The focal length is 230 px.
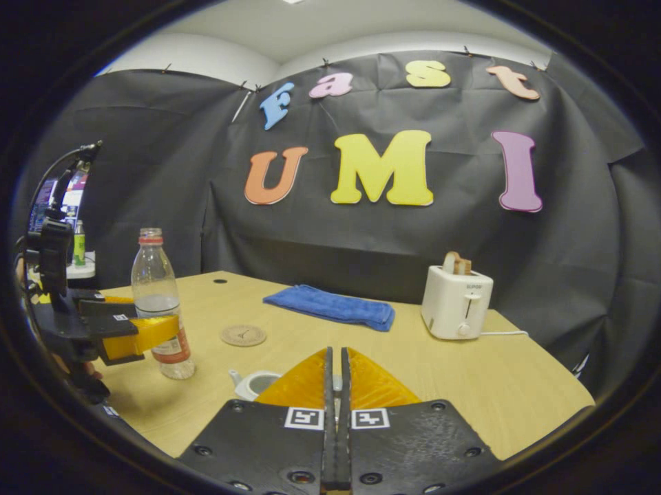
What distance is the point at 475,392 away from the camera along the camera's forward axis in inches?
7.69

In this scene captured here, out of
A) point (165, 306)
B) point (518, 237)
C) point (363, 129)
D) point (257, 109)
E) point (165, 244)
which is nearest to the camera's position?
point (165, 306)

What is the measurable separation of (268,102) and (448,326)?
4.532ft

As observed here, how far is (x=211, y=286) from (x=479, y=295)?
2.639 feet

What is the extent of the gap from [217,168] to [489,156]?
1183 millimetres

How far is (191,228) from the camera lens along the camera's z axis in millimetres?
918

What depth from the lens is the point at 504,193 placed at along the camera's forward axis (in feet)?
1.49

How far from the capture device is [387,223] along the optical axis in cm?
65.4

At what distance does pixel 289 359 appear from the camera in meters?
0.32

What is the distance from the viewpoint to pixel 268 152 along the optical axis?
0.88 m

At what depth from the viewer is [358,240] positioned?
27.26 inches

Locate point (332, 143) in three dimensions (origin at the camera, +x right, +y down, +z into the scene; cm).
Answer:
(0.2, -45.7, 75.7)

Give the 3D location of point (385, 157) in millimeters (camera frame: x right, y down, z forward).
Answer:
(180, -340, 653)

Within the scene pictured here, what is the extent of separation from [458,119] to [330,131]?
0.49m

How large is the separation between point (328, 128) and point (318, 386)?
92.1 centimetres

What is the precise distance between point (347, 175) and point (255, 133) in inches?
25.11

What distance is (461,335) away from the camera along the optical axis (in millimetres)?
364

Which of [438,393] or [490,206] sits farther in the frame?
[490,206]

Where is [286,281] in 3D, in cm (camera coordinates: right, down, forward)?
(-17.0, 14.6, 81.2)

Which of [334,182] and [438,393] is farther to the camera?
[334,182]

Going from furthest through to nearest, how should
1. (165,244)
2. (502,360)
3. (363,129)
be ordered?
(165,244) → (363,129) → (502,360)

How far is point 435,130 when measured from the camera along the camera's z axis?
22.22 inches

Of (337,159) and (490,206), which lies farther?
(337,159)
